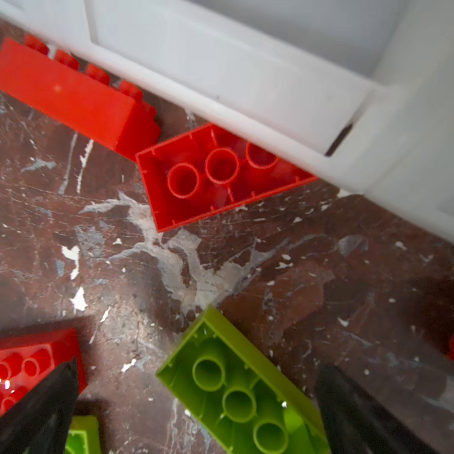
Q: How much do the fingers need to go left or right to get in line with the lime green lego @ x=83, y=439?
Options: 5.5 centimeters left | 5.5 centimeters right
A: 5.5 centimeters left
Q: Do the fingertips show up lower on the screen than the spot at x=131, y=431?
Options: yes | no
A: no
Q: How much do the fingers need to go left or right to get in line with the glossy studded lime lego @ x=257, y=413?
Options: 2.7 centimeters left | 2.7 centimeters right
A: 2.7 centimeters right
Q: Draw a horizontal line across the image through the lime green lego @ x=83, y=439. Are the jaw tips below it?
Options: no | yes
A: no
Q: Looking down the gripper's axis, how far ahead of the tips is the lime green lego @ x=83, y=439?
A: 1.1 centimeters
